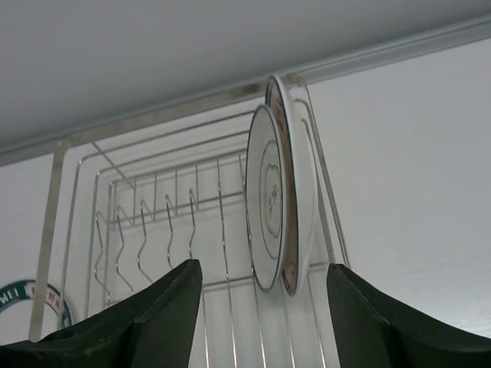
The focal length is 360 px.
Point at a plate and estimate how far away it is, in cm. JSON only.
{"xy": [298, 154], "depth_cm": 24.1}
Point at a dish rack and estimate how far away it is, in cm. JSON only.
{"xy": [146, 199], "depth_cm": 50.0}
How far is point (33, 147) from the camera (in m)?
0.60
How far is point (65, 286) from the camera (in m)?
0.47
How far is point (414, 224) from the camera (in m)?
0.40
